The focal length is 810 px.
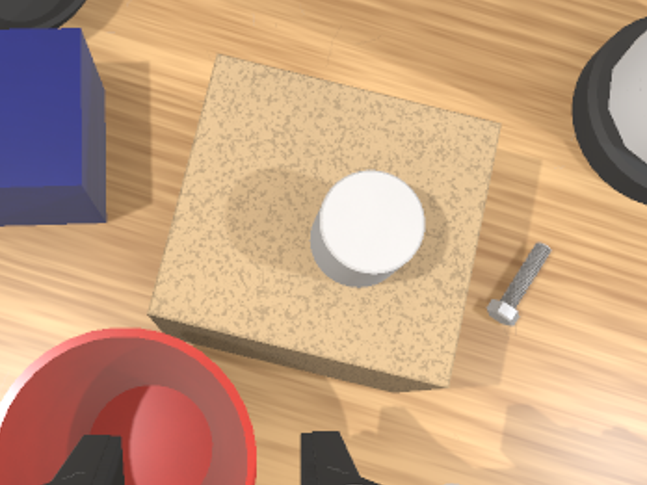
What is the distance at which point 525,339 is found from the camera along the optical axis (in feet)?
1.22

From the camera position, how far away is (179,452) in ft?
1.11

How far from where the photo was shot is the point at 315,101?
285 millimetres

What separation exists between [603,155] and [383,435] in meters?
0.16

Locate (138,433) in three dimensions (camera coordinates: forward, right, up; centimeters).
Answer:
(33.8, -7.9, -8.2)

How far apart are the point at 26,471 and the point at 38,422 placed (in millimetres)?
17

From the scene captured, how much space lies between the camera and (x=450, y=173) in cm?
28.5

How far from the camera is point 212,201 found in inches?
10.76

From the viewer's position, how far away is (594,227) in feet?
1.26

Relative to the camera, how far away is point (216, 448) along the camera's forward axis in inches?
12.85

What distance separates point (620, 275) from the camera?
1.255ft

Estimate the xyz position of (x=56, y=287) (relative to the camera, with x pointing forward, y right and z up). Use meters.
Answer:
(0.351, -0.119, -0.020)

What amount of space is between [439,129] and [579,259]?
0.13 metres
